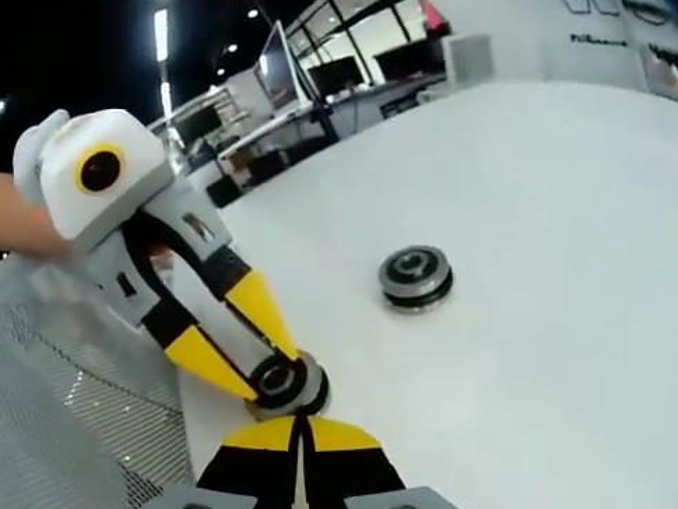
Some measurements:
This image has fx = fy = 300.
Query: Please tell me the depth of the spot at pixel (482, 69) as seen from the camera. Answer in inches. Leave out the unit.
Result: 53.3
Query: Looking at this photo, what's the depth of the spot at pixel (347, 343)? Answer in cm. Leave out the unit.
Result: 16.3
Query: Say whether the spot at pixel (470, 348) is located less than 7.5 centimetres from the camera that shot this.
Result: Nope.
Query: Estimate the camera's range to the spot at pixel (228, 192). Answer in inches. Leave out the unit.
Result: 141.5
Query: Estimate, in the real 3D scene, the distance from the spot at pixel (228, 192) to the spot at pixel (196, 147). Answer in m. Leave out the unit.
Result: 0.746
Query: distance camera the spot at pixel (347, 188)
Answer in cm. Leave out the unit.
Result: 38.2
